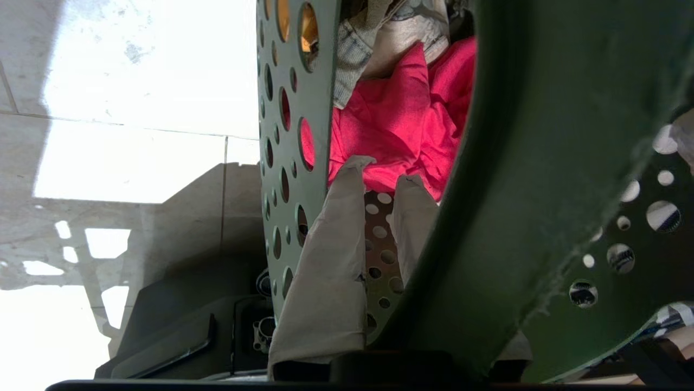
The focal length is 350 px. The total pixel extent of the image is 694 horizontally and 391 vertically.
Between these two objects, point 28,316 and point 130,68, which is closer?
point 130,68

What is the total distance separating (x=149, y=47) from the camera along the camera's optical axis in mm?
347

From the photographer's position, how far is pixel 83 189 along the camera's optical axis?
42.9 centimetres

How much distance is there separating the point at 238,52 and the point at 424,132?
0.710ft

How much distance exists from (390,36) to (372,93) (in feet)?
0.157

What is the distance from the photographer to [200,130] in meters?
0.416

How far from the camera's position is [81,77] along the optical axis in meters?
0.348

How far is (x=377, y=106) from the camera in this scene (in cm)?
30.6

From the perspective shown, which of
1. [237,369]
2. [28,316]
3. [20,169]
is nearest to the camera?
[237,369]

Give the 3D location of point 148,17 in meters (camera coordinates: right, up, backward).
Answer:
(-0.186, 0.171, -0.331)

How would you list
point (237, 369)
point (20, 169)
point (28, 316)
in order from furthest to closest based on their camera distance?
point (28, 316) → point (20, 169) → point (237, 369)

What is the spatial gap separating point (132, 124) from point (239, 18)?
0.167 meters

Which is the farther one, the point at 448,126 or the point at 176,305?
the point at 176,305

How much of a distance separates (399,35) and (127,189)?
0.373m

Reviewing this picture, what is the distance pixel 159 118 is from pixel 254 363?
281 mm

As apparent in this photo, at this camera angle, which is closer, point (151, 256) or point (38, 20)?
point (38, 20)

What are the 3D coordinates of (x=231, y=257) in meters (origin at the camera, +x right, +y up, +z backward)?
(-0.177, -0.090, -0.545)

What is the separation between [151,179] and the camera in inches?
17.38

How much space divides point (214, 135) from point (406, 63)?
24.9 centimetres

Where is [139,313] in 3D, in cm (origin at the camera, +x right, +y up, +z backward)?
(-27.2, -14.9, -46.2)

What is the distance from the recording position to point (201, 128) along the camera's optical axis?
0.414 metres

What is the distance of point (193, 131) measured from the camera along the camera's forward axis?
41.4cm

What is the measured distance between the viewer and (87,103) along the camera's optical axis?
365 mm
